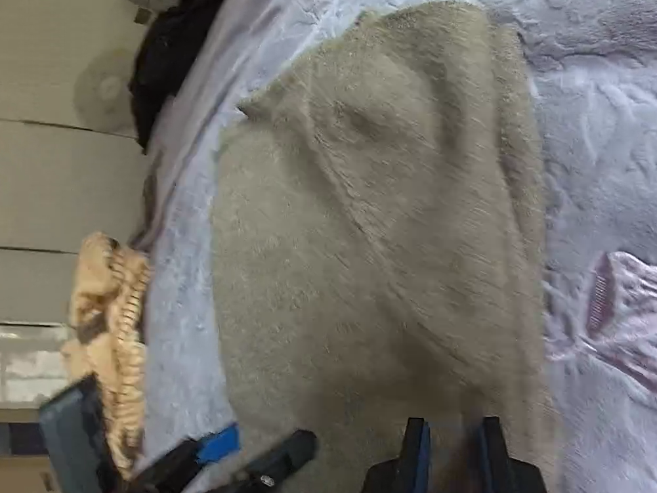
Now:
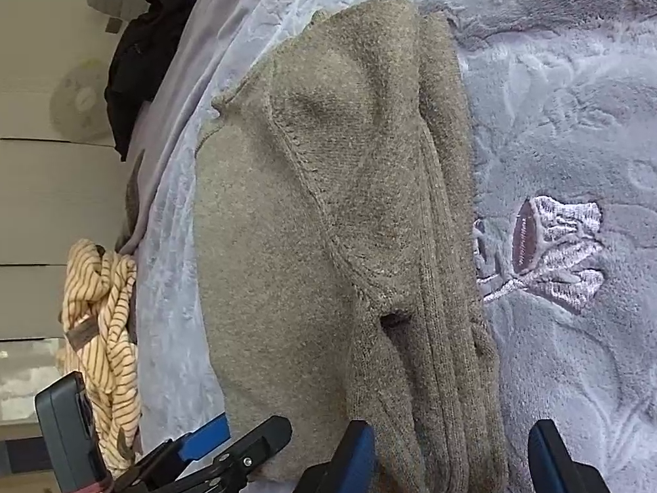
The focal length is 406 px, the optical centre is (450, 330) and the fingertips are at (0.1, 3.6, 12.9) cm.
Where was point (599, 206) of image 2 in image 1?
out of view
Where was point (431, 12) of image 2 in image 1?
[498, 24]
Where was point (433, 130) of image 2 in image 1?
[502, 163]
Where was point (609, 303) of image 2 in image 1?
out of view
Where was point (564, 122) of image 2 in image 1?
[655, 171]
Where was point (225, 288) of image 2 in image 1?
[248, 319]
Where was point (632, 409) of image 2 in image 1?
out of view
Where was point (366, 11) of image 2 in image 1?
[428, 14]
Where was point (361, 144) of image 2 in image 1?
[425, 175]
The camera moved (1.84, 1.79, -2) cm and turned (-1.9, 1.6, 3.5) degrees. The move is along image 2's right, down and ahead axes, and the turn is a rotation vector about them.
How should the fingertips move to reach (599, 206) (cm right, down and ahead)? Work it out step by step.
Match in image 1: out of view, so can't triangulate
Depth ≈ 13.2 cm
Right of the camera ≈ 5.3 cm
Down from the camera ≈ -4.4 cm
From the fingertips = (right, down, depth) - fingertips = (5.3, -4.4, 13.2) - (0.1, 3.6, 12.9) = (5.2, -8.0, 0.3) cm
Between the fingers? no
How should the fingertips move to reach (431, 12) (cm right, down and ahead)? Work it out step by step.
Match in image 1: (498, 24)
Lens distortion: too large to triangulate
Depth ≈ 16.1 cm
Right of the camera ≈ -1.0 cm
Down from the camera ≈ -16.3 cm
From the fingertips = (right, down, depth) - fingertips = (-1.0, -16.3, 16.1) - (0.1, 3.6, 12.9) = (-1.1, -19.9, 3.2) cm
Between the fingers? no
